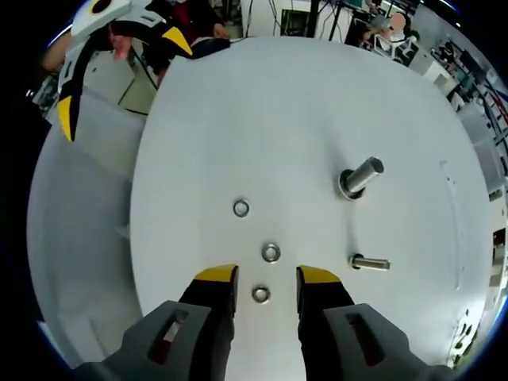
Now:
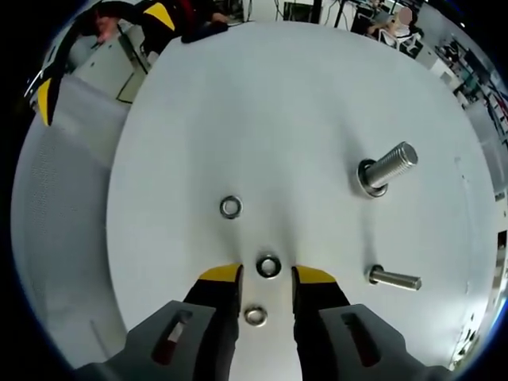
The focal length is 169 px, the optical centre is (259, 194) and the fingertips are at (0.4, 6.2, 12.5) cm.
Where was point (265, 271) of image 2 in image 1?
[268, 256]
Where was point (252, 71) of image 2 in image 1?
[253, 90]
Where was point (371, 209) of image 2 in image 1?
[352, 209]
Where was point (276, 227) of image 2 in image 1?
[277, 224]
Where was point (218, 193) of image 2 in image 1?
[229, 197]
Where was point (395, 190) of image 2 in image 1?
[374, 193]
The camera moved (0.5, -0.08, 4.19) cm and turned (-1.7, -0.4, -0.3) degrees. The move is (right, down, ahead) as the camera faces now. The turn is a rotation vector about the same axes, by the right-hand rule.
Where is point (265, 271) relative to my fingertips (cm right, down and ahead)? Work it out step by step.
Same point in image 1: (268, 256)
Lens distortion: small
Corrected for the turn = (268, 256) rotated by (1.7, 0.4, 0.3) degrees = (269, 250)
Shift in y = 250 - 271 = -21 px
Pixels from centre = 250 - 194 = 56 px
Depth = (focal length * move down - pixels from centre * move ahead) / shift = (169 * (-0.08) - 56 * 4.19) / (-21) = (-13.52 - 234.64) / (-21) = -248.16 / (-21) = 11.8 cm
Right of the camera ≈ 0.4 cm
Down from the camera ≈ 5.8 cm
Offset = (right, down, depth) - fingertips = (0.4, 5.8, 11.8) - (0.4, 6.2, 12.5) = (0.0, -0.4, -0.7) cm
Between the fingers? yes
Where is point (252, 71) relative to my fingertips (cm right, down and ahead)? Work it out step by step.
Same point in image 1: (253, 90)
Lens distortion: too large to triangulate
Depth ≈ 18.3 cm
Right of the camera ≈ -1.0 cm
Down from the camera ≈ -16.4 cm
Offset = (right, down, depth) - fingertips = (-1.0, -16.4, 18.3) - (0.4, 6.2, 12.5) = (-1.4, -22.6, 5.8) cm
Between the fingers? no
